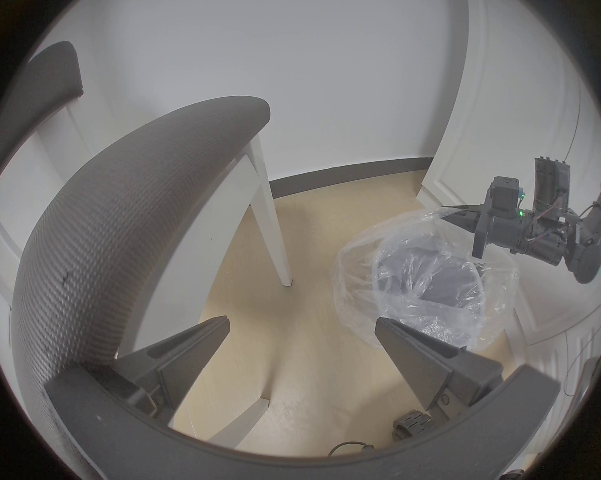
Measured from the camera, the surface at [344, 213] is 62 centimeters away.
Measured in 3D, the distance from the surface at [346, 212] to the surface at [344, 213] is 1 centimeter.
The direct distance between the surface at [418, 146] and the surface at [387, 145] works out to 23 centimeters.
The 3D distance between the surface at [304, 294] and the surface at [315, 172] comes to 49 centimeters.
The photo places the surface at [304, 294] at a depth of 45 centimeters.
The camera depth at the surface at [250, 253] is 54 centimeters.
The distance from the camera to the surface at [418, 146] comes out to 66 centimeters.
